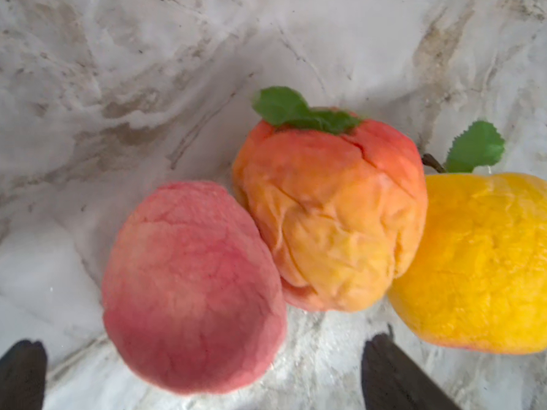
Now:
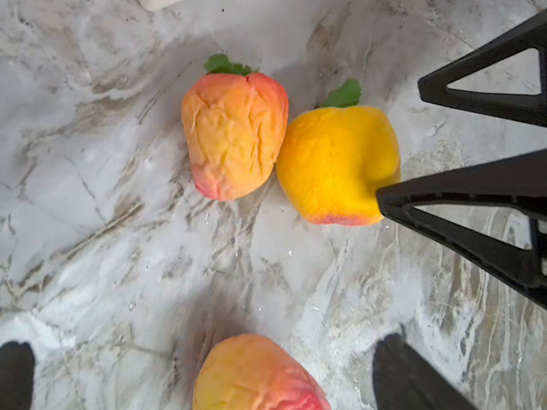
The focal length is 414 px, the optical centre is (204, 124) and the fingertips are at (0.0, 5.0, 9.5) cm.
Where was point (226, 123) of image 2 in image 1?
[344, 238]
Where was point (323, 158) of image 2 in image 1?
[478, 266]
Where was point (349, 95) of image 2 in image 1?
[487, 147]
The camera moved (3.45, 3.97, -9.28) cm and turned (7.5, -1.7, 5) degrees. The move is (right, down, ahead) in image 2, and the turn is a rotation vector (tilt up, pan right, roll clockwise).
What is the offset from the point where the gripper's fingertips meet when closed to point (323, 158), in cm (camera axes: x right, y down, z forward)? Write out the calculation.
Match in image 1: (478, 266)
Lens distortion: small
Without the rotation = (478, 266) rotated by (-7.5, 1.7, -5) degrees = (526, 306)
Parallax in x = 526 − 323 = 203 px
Pixels from centre = 526 − 204 = 322 px
Depth = (focal length × move right − pixels from centre × move ahead) / parallax = (414 × 3.45 − 322 × (-9.28)) / 203 = (1428.3 − (-2988.16)) / 203 = 4416.46 / 203 = 21.8 cm
Right of the camera ≈ 6.2 cm
Down from the camera ≈ 1.6 cm
Offset = (right, down, depth) − fingertips = (6.2, 1.6, 21.8) − (0.0, 5.0, 9.5) = (6.2, -3.4, 12.3) cm
Would the fingertips close on that exact spot? no
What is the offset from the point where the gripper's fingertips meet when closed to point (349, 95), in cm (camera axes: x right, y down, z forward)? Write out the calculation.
Match in image 1: (487, 147)
Lens distortion: small
Without the rotation = (487, 147) rotated by (-7.5, 1.7, -5) degrees = (512, 177)
Parallax in x = 512 − 349 = 163 px
Pixels from centre = 512 − 204 = 308 px
Depth = (focal length × move right − pixels from centre × move ahead) / parallax = (414 × 3.45 − 308 × (-9.28)) / 163 = (1428.3 − (-2858.24)) / 163 = 4286.54 / 163 = 26.3 cm
Right of the camera = (x − centre x) × depth / focal length = (349 − 204) × 26.3 / 414 = 9.2 cm
Down from the camera = (y − centre y) × depth / focal length = (95 − 124) × 26.3 / 414 = -1.8 cm
Offset = (right, down, depth) − fingertips = (9.2, -1.8, 26.3) − (0.0, 5.0, 9.5) = (9.2, -6.8, 16.8) cm
Would the fingertips close on that exact spot? no
